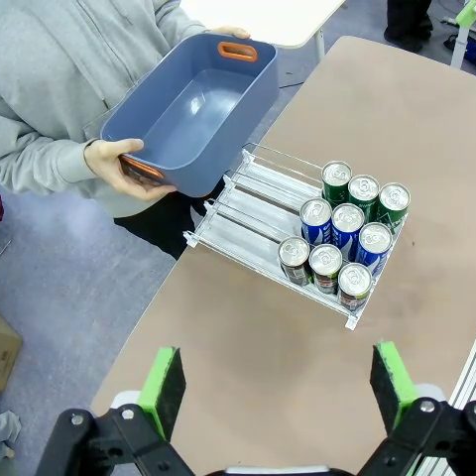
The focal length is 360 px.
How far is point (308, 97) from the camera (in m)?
0.85
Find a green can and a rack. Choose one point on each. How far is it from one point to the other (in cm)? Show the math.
Green can: pixel (363, 187), depth: about 56.8 cm
Rack: pixel (253, 215), depth: about 73.2 cm
Offset in the image plane: about 19.3 cm
Depth offset = 73.2 - 56.8 = 16.4 cm
Straight-line distance = sqrt(offset in the image plane^2 + depth offset^2) = sqrt(19.3^2 + 16.4^2) = 25.3 cm
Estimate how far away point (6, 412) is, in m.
1.43
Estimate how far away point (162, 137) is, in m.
0.58
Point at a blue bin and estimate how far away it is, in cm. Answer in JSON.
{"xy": [198, 106], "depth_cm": 60.9}
